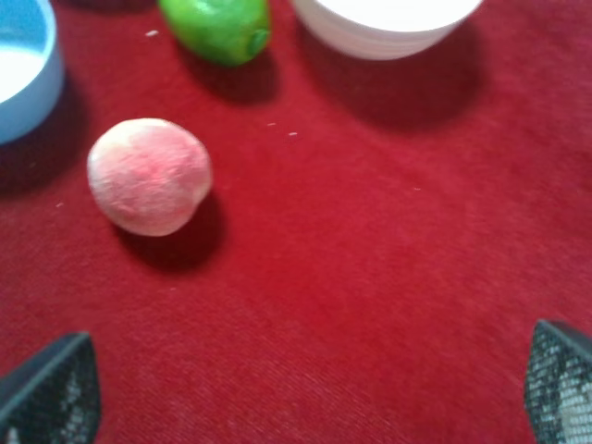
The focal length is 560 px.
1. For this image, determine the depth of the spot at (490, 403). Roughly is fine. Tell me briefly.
The spot at (490, 403) sits about 35 centimetres away.
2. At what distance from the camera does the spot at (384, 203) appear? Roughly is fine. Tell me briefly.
It's 39 centimetres away.
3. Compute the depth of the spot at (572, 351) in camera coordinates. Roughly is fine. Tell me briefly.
Somewhere near 11 centimetres.
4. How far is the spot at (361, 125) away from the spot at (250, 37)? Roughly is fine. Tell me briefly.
I get 10 centimetres.
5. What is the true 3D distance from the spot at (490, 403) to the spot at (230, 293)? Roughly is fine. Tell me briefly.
roughly 18 centimetres
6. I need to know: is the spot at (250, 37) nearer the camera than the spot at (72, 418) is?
No.
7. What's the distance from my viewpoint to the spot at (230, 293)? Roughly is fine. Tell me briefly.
35 centimetres or so.
